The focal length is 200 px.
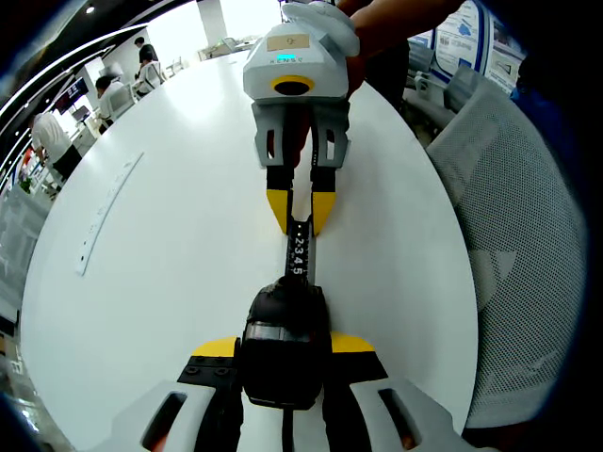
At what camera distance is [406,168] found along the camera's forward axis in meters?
0.25

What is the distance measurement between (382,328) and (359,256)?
0.246 ft

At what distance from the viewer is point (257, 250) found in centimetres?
20.4

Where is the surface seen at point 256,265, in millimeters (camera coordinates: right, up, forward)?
(-34, -27, 196)

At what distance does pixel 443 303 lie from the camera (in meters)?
0.16

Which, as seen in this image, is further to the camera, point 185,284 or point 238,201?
point 238,201

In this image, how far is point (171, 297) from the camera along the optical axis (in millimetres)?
183

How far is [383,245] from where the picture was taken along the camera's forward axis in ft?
0.65

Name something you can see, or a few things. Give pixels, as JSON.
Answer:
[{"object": "grey mesh chair", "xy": [528, 235]}]

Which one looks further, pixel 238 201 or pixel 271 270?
pixel 238 201

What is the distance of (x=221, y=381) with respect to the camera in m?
0.06

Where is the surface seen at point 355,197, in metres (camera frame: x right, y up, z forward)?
(0.078, 0.049, 0.229)

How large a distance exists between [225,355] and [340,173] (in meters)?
0.24

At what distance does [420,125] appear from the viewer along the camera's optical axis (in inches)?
53.76

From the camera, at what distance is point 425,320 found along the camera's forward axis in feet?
0.51

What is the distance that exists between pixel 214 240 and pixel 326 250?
0.401 ft

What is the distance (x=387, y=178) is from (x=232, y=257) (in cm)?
22.2

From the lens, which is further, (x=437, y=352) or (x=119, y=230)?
(x=119, y=230)
